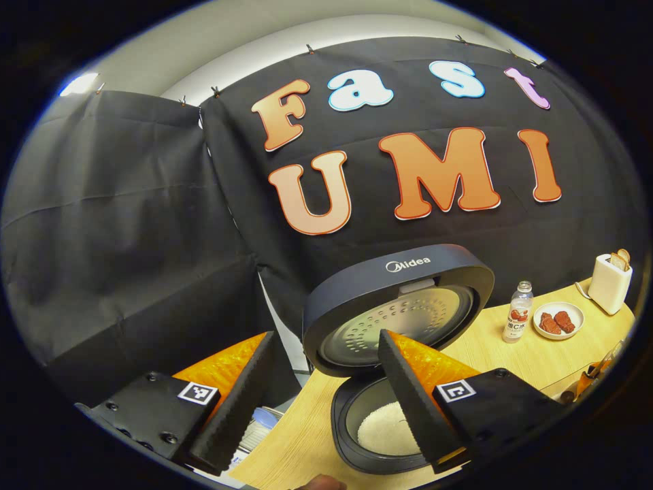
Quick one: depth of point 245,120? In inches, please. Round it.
approximately 31 inches
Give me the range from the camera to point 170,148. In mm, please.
approximately 663 millimeters
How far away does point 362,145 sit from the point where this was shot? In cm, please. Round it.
approximately 65 centimeters
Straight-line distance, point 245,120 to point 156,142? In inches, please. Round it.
approximately 17 inches
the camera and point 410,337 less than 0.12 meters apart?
no
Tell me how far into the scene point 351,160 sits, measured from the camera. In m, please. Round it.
approximately 0.68 meters
